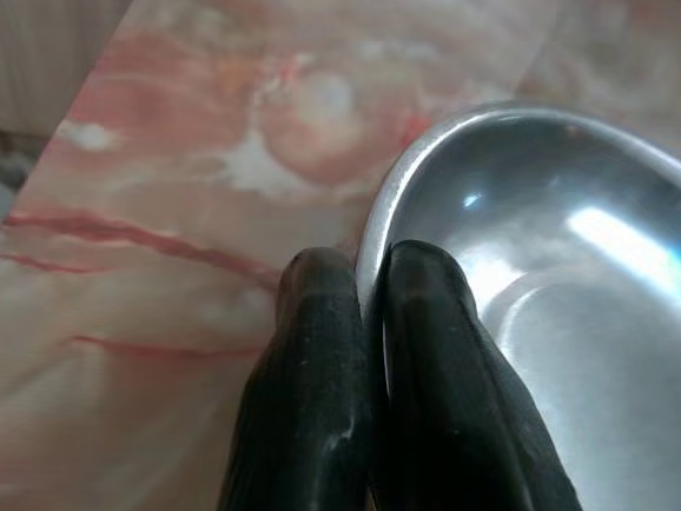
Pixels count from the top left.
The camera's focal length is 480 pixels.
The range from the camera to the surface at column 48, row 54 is 93 cm.
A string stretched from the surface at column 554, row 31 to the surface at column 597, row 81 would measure 8 cm.
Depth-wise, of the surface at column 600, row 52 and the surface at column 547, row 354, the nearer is the surface at column 547, row 354.
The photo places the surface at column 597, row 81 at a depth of 35 cm.
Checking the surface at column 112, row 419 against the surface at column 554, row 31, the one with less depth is the surface at column 112, row 419.
